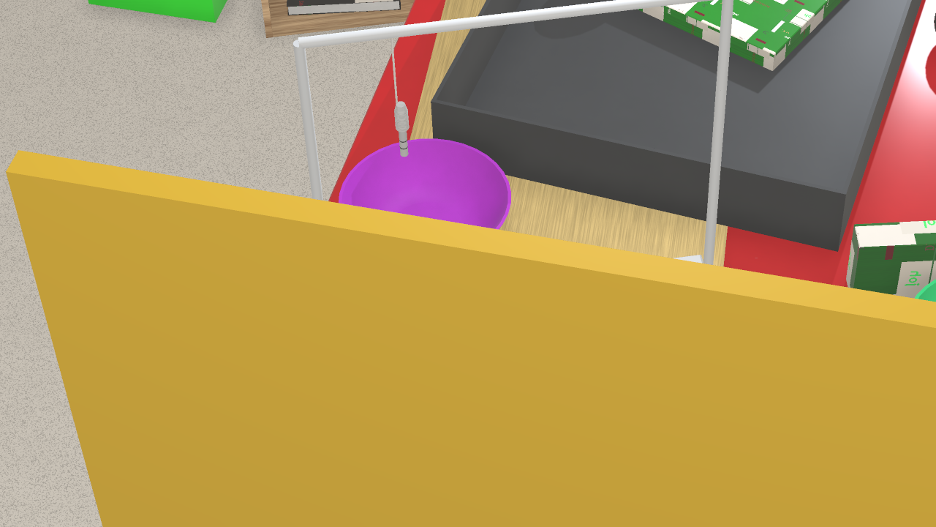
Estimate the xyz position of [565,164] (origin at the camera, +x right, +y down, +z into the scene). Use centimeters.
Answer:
(9.3, -9.4, 197.2)

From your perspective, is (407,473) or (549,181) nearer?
(407,473)

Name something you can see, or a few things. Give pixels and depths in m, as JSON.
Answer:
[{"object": "plug", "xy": [402, 126], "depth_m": 1.628}]

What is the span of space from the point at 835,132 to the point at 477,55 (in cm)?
36.1

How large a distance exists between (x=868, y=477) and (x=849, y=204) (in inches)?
26.18

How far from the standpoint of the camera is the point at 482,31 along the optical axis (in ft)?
6.806

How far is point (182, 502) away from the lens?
4.983 feet

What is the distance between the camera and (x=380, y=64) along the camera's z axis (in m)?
3.498

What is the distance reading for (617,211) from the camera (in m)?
1.972

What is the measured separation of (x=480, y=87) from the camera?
2094mm

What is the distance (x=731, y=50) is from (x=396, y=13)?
1.520m

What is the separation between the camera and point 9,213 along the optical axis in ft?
10.778

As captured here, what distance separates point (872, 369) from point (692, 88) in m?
0.890

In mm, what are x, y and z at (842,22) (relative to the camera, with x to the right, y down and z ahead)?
(385, -248, 2143)

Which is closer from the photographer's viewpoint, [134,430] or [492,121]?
[134,430]

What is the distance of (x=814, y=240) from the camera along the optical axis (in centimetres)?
192.8

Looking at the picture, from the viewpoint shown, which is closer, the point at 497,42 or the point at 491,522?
the point at 491,522

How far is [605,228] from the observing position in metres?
1.958
